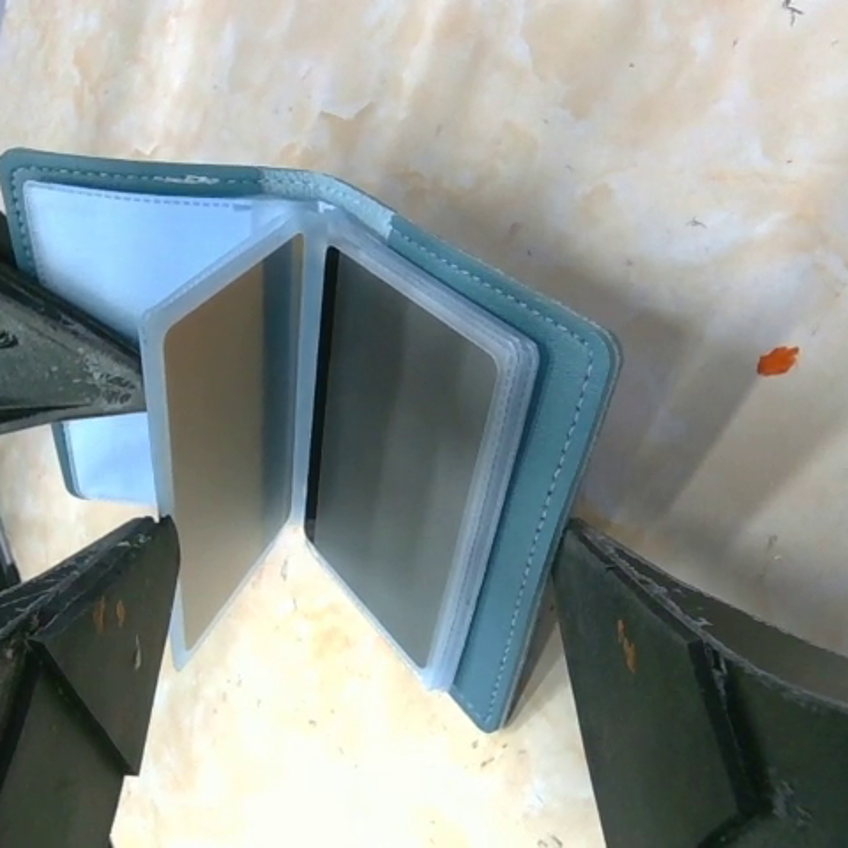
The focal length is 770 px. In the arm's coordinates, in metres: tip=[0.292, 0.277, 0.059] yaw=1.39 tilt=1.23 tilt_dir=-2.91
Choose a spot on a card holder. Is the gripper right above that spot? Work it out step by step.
Card holder: pixel (375, 387)
Going straight down, the gripper lands at: (415, 536)
Offset right in the image ≈ -0.002 m
Offset up in the image ≈ 0.030 m
Image right, in the arm's axes = (cos(yaw), sin(yaw)) = (cos(1.39), sin(1.39)) = (0.180, 0.984)
Image up, in the arm's axes = (-sin(yaw), cos(yaw)) = (-0.984, 0.180)
Move = offset right * image right + offset up * image up = -0.002 * (0.180, 0.984) + 0.030 * (-0.984, 0.180) = (-0.030, 0.003) m
New position = tip + move = (0.292, 0.277) + (-0.030, 0.003) = (0.262, 0.280) m
Length of the move = sqrt((-0.030)^2 + 0.003^2) = 0.030 m
Lined up (within 0.02 m)? 0.030 >= 0.02, so no
